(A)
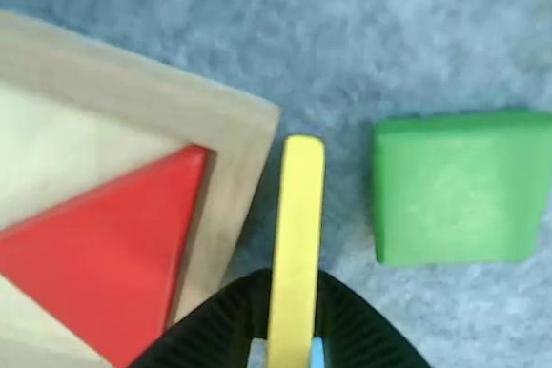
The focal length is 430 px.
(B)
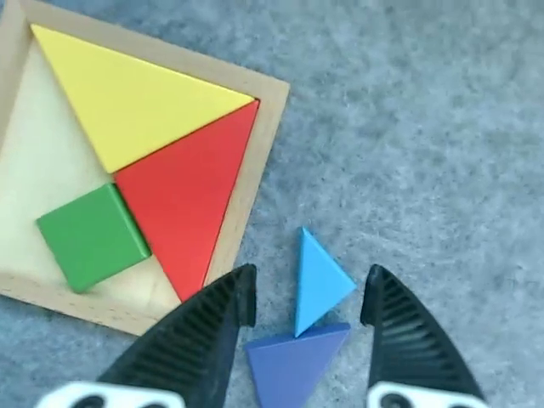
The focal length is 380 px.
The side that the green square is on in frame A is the right.
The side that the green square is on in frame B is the left.
